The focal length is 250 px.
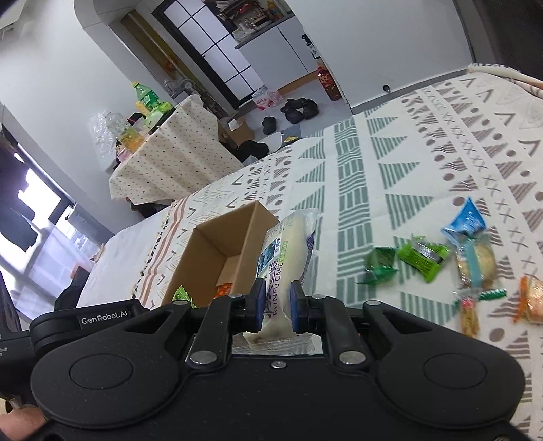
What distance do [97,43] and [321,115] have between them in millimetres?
1790

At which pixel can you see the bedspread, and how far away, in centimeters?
[390,176], 38.0 centimeters

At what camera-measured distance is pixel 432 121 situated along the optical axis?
1.268ft

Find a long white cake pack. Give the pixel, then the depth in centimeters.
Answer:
(288, 257), 13.8 centimeters

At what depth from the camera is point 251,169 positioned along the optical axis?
2.279 ft

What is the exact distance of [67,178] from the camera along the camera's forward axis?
127.5 cm

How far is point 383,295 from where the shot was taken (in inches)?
10.54

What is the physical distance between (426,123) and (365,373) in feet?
1.599

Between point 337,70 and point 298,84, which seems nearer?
point 337,70

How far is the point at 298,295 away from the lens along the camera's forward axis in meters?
0.105

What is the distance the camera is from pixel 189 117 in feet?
3.013

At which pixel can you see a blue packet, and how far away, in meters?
[465, 220], 0.232 meters

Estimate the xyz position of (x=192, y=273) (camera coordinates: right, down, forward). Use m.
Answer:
(-0.146, 0.087, 0.408)

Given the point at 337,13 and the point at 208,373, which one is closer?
the point at 208,373

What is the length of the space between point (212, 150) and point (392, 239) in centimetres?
87.2

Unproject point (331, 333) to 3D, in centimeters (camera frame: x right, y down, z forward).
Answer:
(1.6, 3.3, 6.9)

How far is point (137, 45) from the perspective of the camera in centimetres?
230.6

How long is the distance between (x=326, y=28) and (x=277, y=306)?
1477mm

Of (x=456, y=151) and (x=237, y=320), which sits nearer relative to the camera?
(x=237, y=320)

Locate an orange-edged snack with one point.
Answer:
(532, 302)

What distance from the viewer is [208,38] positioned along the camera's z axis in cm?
249.2

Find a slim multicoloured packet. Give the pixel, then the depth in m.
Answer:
(470,312), 0.175 m
